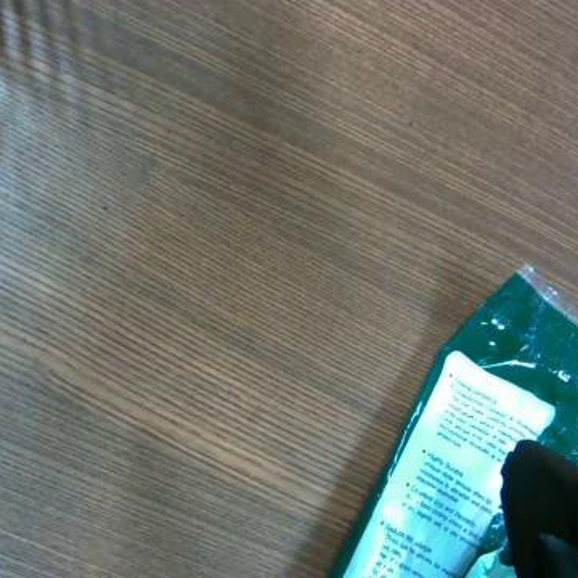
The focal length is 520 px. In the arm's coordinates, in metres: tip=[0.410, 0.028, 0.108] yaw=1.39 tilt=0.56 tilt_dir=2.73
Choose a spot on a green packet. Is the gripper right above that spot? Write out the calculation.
Green packet: at (535, 378)
Going straight down, the gripper lands at: (185, 396)
Gap right in the picture ≈ 0.151 m
Gap up in the picture ≈ 0.008 m
Picture right, in the arm's axes = (cos(yaw), sin(yaw)) = (cos(1.39), sin(1.39)) = (0.180, 0.984)
Picture up, in the arm's axes = (-sin(yaw), cos(yaw)) = (-0.984, 0.180)
Move = gap right · picture right + gap up · picture up = 0.151 · (0.180, 0.984) + 0.008 · (-0.984, 0.180) = (0.019, 0.150) m
Target = tip + move = (0.410, 0.028) + (0.019, 0.150) = (0.429, 0.178) m
Length of the move = √(0.019² + 0.150²) = 0.151 m
Lined up (within 0.02 m)? 0.151 ≥ 0.02, so no
